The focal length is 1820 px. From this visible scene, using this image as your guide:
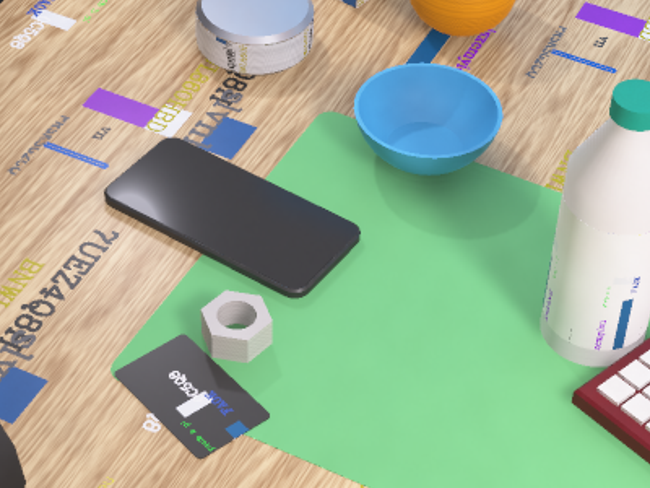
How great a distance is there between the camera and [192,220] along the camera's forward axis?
3.872ft

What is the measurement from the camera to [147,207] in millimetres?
1188

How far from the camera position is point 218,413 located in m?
1.07

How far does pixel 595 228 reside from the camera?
1.04 meters

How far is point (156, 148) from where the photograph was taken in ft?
4.04

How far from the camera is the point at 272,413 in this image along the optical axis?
1.07m

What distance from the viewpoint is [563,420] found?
1079 mm

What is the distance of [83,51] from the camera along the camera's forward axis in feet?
4.33

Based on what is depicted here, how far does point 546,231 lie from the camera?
1.20 m
